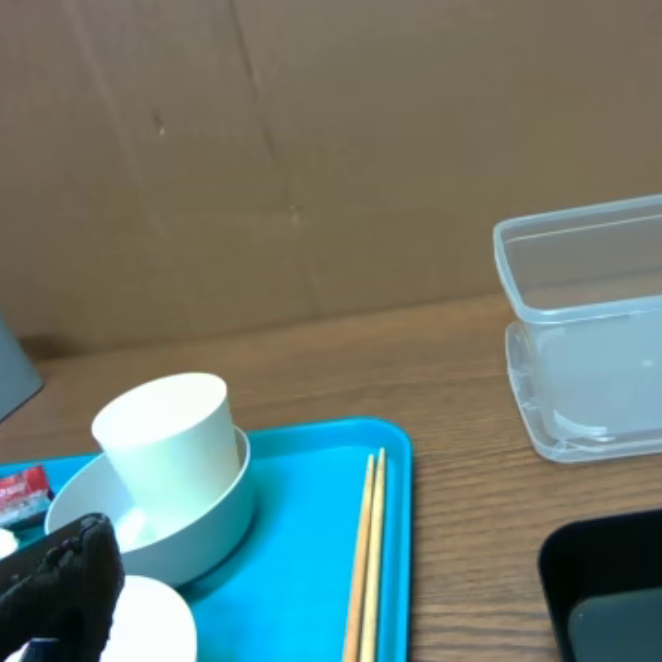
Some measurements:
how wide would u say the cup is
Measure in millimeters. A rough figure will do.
67

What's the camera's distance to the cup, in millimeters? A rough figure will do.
342

